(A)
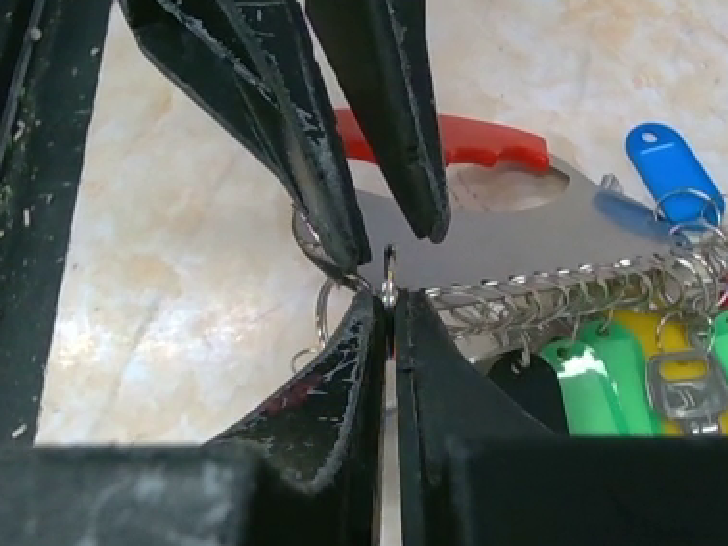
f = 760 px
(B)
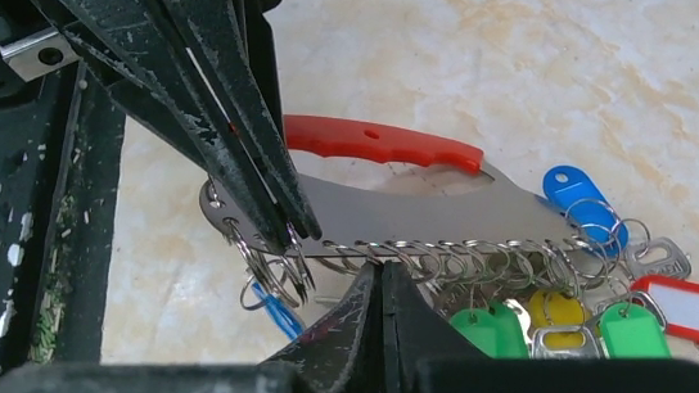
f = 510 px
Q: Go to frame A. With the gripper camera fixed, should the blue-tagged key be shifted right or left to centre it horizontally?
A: Left
